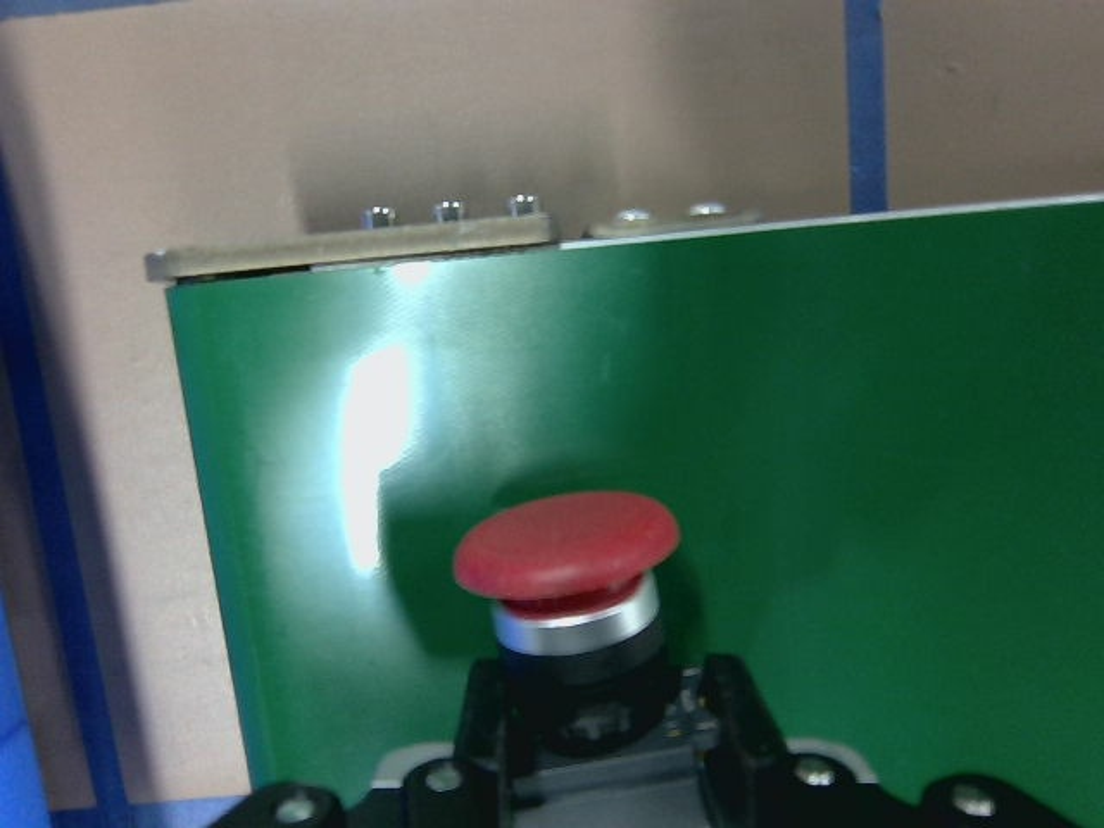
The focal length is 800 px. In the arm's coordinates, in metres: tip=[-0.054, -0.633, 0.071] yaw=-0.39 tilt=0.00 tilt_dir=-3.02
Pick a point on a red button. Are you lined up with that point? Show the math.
Red button: pixel (589, 542)
Where the gripper would land: (618, 704)
Gap right in the picture: about -0.006 m
Gap up in the picture: about 0.039 m
Picture right, in the arm's axes = (cos(yaw), sin(yaw)) = (cos(-0.39), sin(-0.39)) = (0.925, -0.380)
Picture up, in the arm's axes = (-sin(yaw), cos(yaw)) = (0.380, 0.925)
Move = gap right * picture right + gap up * picture up = -0.006 * (0.925, -0.380) + 0.039 * (0.380, 0.925) = (0.009, 0.038) m
Target = tip + move = (-0.054, -0.633) + (0.009, 0.038) = (-0.045, -0.595) m
Distance to move = sqrt(0.009^2 + 0.038^2) = 0.039 m
Lined up (within 0.02 m)? 0.039 >= 0.02, so no
